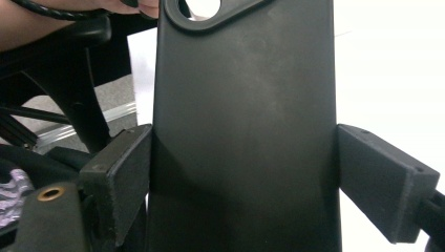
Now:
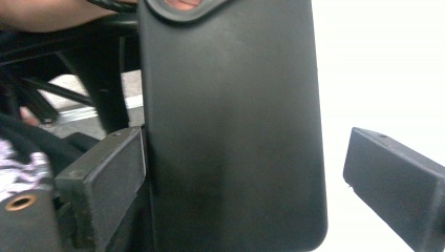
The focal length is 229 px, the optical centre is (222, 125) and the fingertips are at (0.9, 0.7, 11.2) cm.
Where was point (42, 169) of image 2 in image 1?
[23, 183]
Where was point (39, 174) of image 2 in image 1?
[21, 189]
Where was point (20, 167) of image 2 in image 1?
[1, 186]
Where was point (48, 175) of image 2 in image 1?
[31, 189]
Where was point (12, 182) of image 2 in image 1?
out of view
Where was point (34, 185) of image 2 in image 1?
[17, 200]
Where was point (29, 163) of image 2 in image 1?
[10, 180]
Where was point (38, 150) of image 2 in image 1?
[17, 167]
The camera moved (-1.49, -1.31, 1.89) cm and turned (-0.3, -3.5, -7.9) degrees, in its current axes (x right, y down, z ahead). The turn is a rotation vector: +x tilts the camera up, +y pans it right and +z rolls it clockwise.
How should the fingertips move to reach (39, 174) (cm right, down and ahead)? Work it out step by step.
Same point in image 1: (21, 189)
Lens distortion: small
Without the rotation = (21, 189) rotated by (0.3, 3.5, 7.9) degrees = (38, 159)
Parallax in y = 159 − 174 = -15 px
Pixels from centre = 159 − 125 = 34 px
Depth = (focal length × move down − pixels from centre × move ahead) ÷ parallax = (229 × (-1.31) − 34 × 1.89) ÷ (-15) = (-299.99 − 64.26) ÷ (-15) = -364.25 ÷ (-15) = 24.3 cm
Right of the camera ≈ -19.6 cm
Down from the camera ≈ 5.3 cm
From the fingertips = (right, down, depth) − fingertips = (-19.6, 5.3, 24.3) − (0.9, 0.7, 11.2) = (-20.5, 4.6, 13.1) cm
Would closing now pinch that exact spot? no
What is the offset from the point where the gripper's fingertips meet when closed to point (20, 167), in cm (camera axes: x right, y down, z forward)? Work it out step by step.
Same point in image 1: (1, 186)
Lens distortion: small
Without the rotation = (1, 186) rotated by (0.3, 3.5, 7.9) degrees = (21, 153)
Parallax in y = 153 − 167 = -14 px
Pixels from centre = 153 − 125 = 28 px
Depth = (focal length × move down − pixels from centre × move ahead) ÷ parallax = (229 × (-1.31) − 28 × 1.89) ÷ (-14) = (-299.99 − 52.92) ÷ (-14) = -352.91 ÷ (-14) = 25.2 cm
Right of the camera ≈ -22.4 cm
Down from the camera ≈ 4.7 cm
From the fingertips = (right, down, depth) − fingertips = (-22.4, 4.7, 25.2) − (0.9, 0.7, 11.2) = (-23.3, 4.0, 14.0) cm
Would closing now pinch that exact spot? no
